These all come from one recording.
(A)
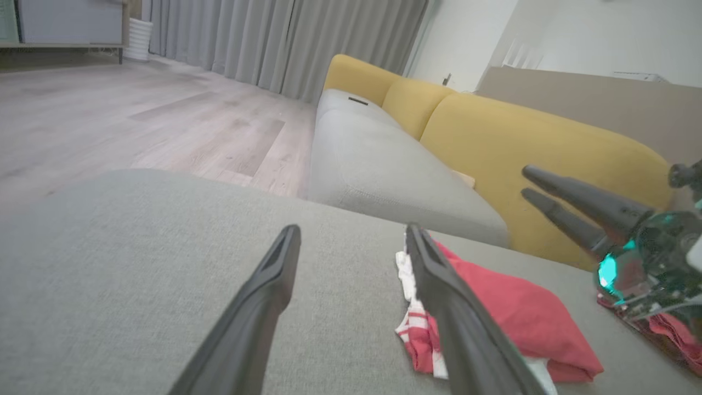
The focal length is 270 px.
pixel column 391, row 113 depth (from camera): 234cm
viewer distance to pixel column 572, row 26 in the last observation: 146cm
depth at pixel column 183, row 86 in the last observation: 220cm
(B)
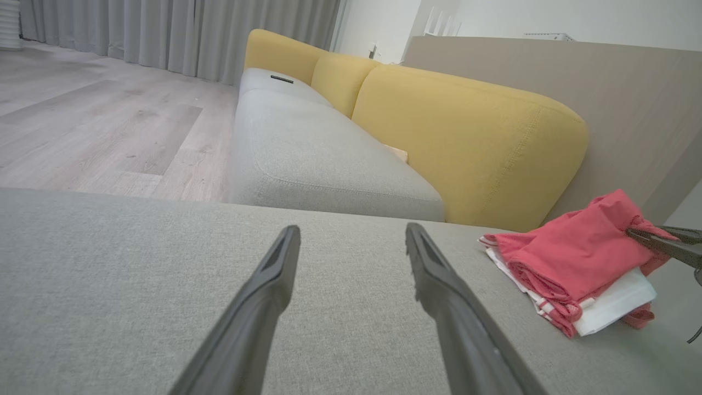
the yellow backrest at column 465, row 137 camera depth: 80cm
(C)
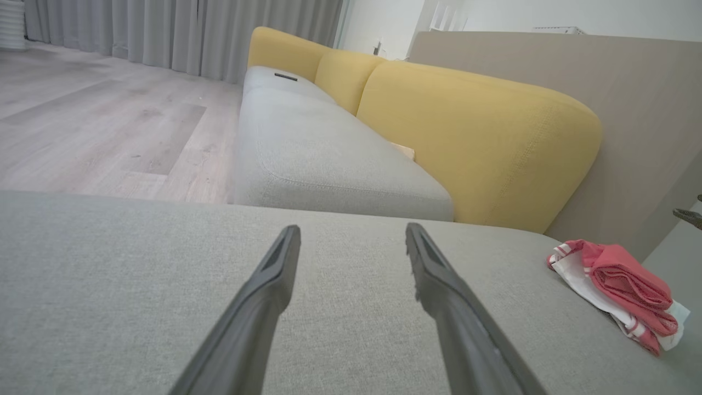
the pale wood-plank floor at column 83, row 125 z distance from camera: 118cm
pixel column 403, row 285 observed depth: 29cm
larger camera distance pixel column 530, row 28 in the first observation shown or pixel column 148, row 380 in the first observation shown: pixel column 530, row 28 in the first observation shown
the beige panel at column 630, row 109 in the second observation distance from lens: 68cm
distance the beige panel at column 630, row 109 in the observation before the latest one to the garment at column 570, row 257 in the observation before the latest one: 67cm
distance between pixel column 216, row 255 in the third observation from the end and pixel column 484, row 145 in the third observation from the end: 110cm
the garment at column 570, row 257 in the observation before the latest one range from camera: 34cm
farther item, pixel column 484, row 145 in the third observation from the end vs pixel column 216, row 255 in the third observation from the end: pixel column 484, row 145 in the third observation from the end
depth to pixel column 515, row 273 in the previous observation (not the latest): 37cm
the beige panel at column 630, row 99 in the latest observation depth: 69cm
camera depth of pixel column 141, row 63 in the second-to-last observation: 275cm
